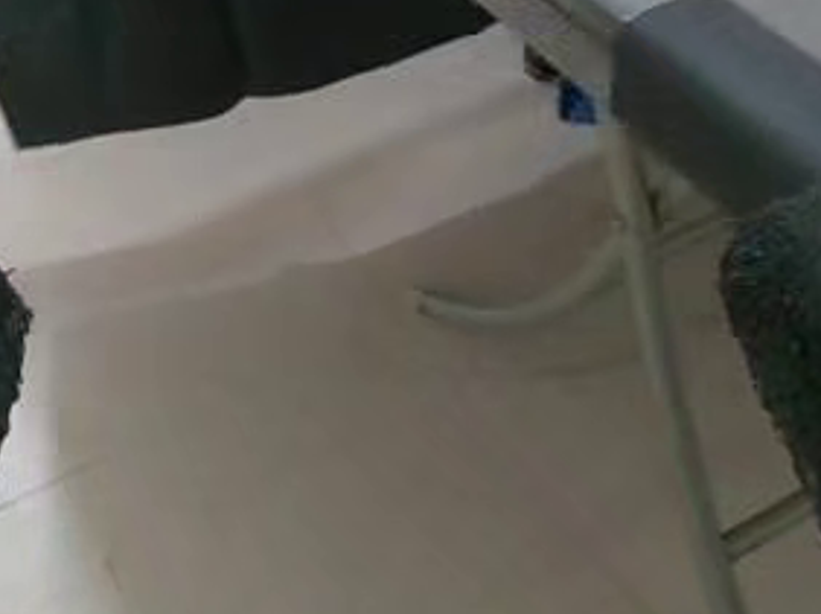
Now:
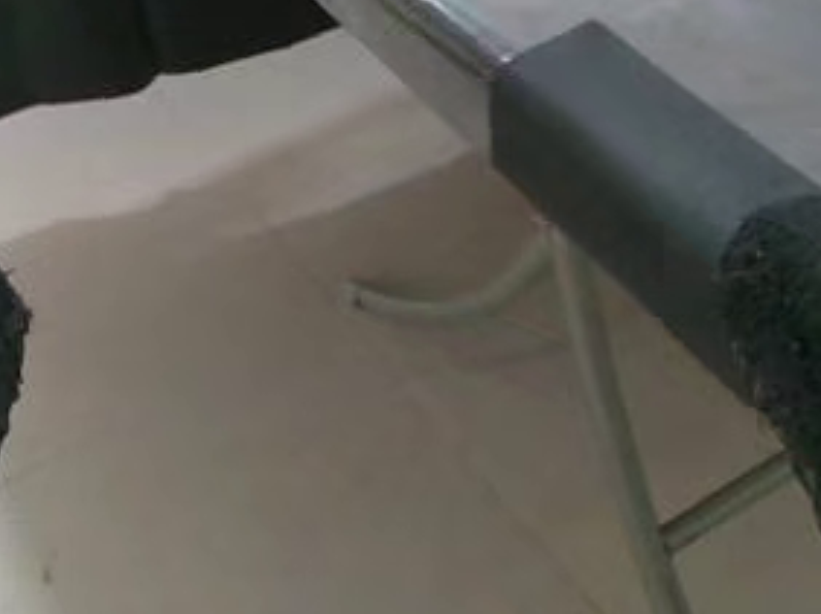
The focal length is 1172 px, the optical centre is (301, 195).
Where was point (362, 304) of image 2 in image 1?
[428, 311]
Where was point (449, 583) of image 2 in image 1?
[507, 586]
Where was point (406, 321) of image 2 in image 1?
[469, 330]
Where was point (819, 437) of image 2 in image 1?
on the gripper
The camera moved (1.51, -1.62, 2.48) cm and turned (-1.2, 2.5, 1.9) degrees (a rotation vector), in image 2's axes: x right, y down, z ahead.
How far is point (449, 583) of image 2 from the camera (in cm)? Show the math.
In image 1: (507, 586)
Lens distortion: small
With the camera's turn undone = (507, 586) rotated by (1.2, -2.5, -1.9) degrees = (466, 550)
Disparity in y = 550 - 583 = -33 px
Pixels from centre = 550 - 195 = 355 px
Depth = (focal length · move down - pixels from centre · move ahead) / disparity = (1172 · (-1.62) - 355 · 2.48) / (-33) = (-1898.64 - 880.4) / (-33) = -2779.04 / (-33) = 84.2 cm
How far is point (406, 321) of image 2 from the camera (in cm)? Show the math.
In image 1: (469, 330)
Lens distortion: small
With the camera's turn undone = (469, 330) rotated by (1.2, -2.5, -1.9) degrees = (421, 300)
Disparity in y = 300 - 321 = -21 px
Pixels from centre = 300 - 195 = 105 px
Depth = (focal length · move down - pixels from centre · move ahead) / disparity = (1172 · (-1.62) - 105 · 2.48) / (-21) = (-1898.64 - 260.4) / (-21) = -2159.04 / (-21) = 102.8 cm
